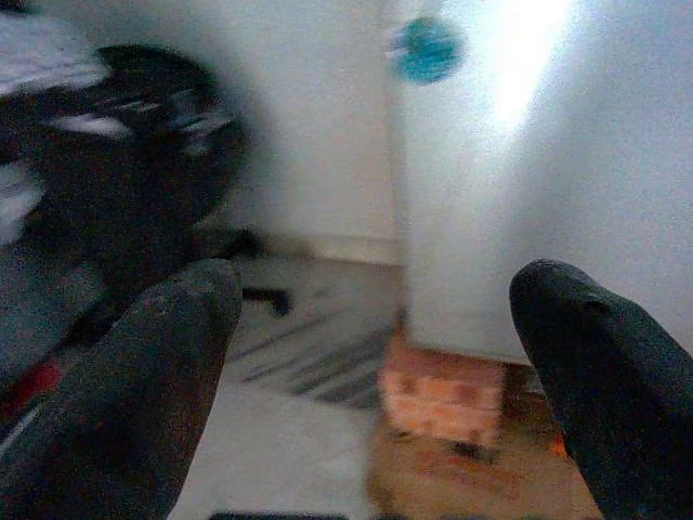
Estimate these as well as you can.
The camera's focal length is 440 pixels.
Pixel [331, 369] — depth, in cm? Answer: 103.8 centimetres.
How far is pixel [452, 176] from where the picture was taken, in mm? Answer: 596 millimetres.
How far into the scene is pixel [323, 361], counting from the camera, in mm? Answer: 1062 millimetres.
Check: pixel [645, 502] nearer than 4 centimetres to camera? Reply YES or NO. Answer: NO.
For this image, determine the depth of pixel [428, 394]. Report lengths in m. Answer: 0.809 metres.
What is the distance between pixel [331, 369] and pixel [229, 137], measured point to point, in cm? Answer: 58.7 centimetres.
